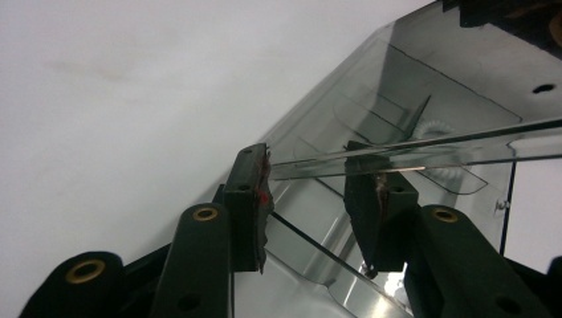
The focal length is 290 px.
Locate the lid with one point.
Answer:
(477,73)

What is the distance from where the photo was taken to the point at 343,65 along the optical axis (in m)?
0.281

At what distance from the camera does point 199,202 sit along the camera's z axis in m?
0.171

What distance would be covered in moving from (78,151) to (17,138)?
36mm

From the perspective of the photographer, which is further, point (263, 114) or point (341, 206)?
point (263, 114)

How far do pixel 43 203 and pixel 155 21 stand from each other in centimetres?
18.8

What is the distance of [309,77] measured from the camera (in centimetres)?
26.0

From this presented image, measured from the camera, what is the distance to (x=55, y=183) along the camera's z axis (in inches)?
6.34

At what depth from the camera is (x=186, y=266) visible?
53 millimetres

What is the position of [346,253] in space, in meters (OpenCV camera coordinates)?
(0.038, 0.055, 0.167)

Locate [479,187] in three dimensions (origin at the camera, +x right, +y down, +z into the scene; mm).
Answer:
(147, 21, 212)

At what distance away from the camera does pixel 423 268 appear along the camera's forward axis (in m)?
0.064

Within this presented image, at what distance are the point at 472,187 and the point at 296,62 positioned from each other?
0.587 feet

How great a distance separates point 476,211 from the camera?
0.200 meters

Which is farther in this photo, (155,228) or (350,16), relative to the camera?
(350,16)

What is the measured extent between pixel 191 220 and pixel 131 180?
0.405ft

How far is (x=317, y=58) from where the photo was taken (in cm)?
27.9

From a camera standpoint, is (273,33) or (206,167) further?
(273,33)
